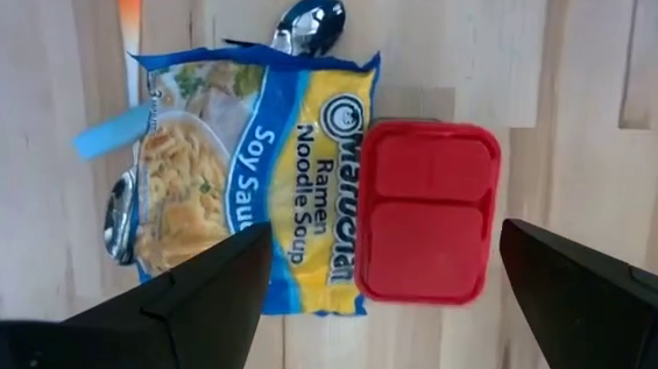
Q1. Point to a spoon bowl, then give the depth in cm.
A1. (310, 22), 19.2 centimetres

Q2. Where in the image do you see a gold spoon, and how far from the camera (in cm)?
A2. I'd need a view that shows the gold spoon, and this one doesn't.

